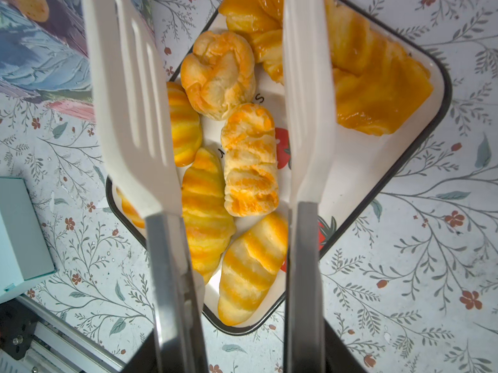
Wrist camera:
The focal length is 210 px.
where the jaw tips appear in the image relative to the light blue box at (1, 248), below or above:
below
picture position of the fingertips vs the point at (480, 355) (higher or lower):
higher
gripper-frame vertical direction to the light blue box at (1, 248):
down
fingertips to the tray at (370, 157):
8.3 inches
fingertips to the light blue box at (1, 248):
15.4 inches
